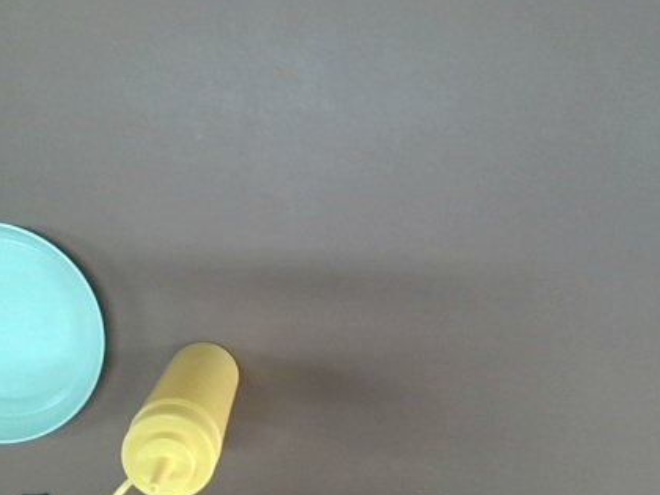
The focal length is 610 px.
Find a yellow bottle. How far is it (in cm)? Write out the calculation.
Pixel: (173, 440)
Edge pixels: (144, 402), (221, 438)
Apparent size = sqrt((221 - 144)^2 + (438 - 402)^2) = 85 px
Physical size: about 5.7 cm
Distance = focal length * physical size / apparent size = 610 * 5.7 / 85 = 40.9 cm
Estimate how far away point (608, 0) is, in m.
0.488
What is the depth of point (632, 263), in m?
0.528
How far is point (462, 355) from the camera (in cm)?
54.6
